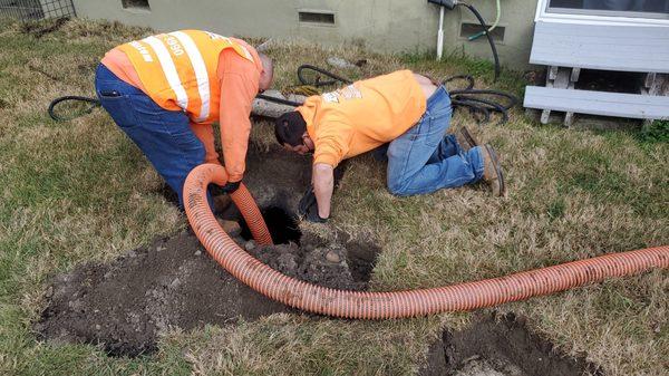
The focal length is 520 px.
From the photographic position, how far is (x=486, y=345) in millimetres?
2777

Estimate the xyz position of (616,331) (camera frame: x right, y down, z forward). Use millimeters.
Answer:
(1465, 748, 2697)

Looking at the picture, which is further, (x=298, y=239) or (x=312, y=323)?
(x=298, y=239)

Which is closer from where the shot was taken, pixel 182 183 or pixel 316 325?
pixel 316 325

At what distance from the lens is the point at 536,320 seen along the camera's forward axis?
9.15ft

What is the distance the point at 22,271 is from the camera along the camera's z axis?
309 centimetres

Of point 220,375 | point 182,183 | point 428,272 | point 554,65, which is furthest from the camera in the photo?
point 554,65

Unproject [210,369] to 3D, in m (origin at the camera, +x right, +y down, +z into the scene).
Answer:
(-0.60, 0.88, 2.51)

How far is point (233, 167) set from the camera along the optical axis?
3.26 meters

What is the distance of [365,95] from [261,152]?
1241 millimetres

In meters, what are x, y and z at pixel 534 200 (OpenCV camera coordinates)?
(1.38, 0.08, 3.59)

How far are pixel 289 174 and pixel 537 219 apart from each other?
192 centimetres

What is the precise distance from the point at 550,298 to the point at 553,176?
1.24 meters

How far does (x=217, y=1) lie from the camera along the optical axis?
625 cm

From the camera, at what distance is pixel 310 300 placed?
266 cm

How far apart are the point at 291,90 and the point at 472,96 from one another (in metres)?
1.72

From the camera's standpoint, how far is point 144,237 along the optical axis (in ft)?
11.0

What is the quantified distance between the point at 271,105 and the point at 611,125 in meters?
2.93

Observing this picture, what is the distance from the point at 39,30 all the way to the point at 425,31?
506 cm

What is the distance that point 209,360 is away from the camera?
2.56m

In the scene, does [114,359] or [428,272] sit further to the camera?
[428,272]

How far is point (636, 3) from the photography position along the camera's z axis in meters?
4.98

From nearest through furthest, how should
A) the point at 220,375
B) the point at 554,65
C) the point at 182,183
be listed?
the point at 220,375 < the point at 182,183 < the point at 554,65
